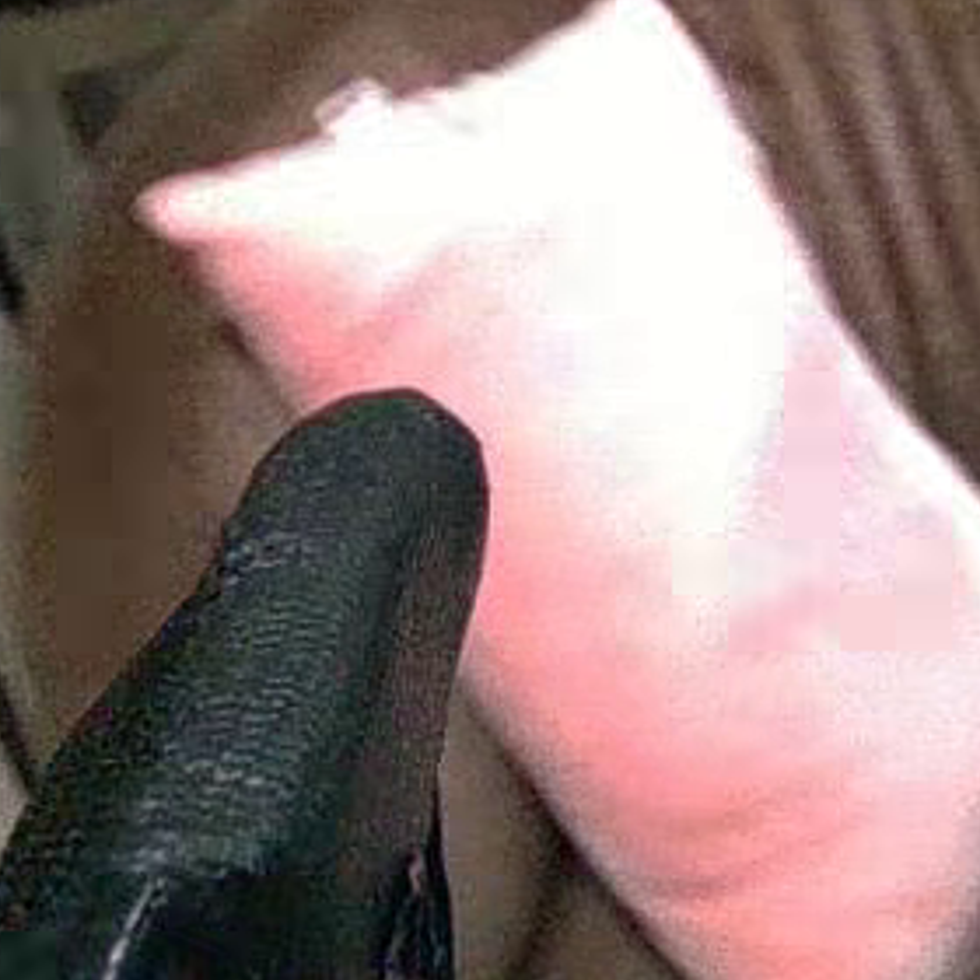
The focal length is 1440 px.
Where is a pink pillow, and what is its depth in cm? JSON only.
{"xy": [743, 659], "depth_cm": 49.3}
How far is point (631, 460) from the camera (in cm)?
49.3
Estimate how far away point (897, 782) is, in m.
0.51
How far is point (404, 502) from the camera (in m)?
0.08
